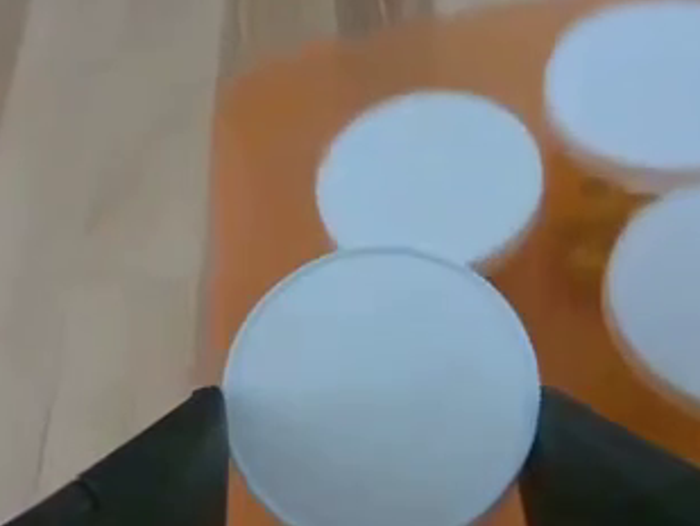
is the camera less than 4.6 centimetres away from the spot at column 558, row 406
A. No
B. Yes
A
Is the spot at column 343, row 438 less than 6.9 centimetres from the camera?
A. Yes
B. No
B
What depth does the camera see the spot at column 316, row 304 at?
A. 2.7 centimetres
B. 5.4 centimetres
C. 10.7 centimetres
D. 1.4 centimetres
C
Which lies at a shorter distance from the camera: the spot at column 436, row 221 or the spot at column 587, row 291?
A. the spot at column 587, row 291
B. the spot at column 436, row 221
B
